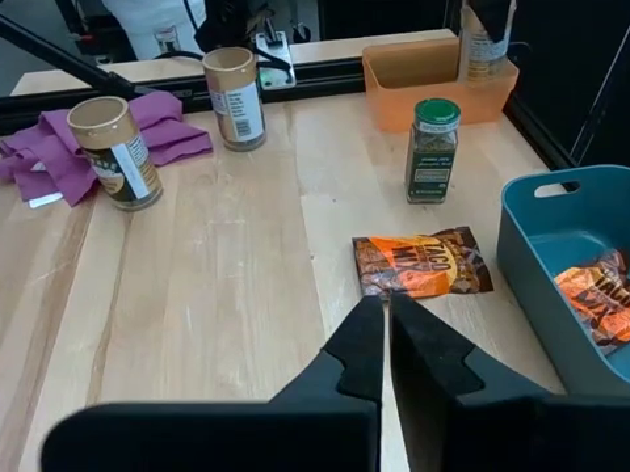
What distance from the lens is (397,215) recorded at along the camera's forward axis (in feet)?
1.50

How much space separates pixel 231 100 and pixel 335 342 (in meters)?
0.47

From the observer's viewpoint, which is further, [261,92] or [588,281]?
[261,92]

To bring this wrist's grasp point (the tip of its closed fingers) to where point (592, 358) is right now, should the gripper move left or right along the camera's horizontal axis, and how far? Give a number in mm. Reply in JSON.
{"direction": "right", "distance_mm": 163}

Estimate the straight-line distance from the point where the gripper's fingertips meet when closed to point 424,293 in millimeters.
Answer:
287

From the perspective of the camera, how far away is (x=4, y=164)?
527 mm

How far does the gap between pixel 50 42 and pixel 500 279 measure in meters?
0.60

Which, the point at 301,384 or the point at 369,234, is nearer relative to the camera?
the point at 301,384

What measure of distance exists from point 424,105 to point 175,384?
13.26 inches

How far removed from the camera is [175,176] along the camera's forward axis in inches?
20.88

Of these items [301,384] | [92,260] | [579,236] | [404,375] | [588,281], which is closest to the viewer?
[301,384]

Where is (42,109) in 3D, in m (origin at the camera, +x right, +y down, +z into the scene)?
(-0.390, -0.182, 0.630)

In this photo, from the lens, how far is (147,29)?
1930mm

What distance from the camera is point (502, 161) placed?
50.6cm

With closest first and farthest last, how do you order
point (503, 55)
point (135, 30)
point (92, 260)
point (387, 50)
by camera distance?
point (92, 260), point (503, 55), point (387, 50), point (135, 30)

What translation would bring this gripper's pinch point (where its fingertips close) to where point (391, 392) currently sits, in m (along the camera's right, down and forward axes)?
(0.043, 0.104, 0.220)

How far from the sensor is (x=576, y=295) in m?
0.35

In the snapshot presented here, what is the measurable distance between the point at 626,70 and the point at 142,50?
1.97 meters

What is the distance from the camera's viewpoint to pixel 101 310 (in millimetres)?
400

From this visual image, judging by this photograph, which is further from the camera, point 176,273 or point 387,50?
point 387,50

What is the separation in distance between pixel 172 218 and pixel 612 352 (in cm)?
44.1

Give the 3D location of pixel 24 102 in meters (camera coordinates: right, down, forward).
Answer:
(-0.415, -0.191, 0.630)

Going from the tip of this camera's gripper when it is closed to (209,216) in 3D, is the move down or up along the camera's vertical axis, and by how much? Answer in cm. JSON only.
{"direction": "up", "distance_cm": 4.0}

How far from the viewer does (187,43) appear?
6.525 ft

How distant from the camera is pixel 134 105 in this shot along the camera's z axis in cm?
56.6

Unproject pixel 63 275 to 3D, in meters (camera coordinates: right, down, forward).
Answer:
(-0.247, 0.040, 0.432)

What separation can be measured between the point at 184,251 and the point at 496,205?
1.113 feet
